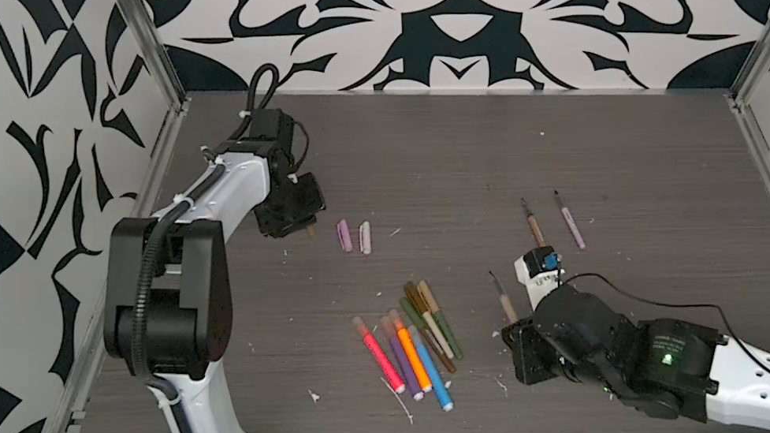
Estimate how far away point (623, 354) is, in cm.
57.1
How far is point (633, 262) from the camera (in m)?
0.998
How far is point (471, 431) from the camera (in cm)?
82.4
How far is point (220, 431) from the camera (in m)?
0.597
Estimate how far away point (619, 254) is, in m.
0.998
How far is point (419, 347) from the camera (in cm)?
88.1
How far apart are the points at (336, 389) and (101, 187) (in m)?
0.535
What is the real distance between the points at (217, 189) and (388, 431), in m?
0.436
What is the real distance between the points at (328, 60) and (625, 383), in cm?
86.8
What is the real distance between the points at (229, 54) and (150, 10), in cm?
15.9
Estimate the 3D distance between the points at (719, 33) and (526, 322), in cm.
78.7
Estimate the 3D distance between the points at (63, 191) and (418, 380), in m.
0.614
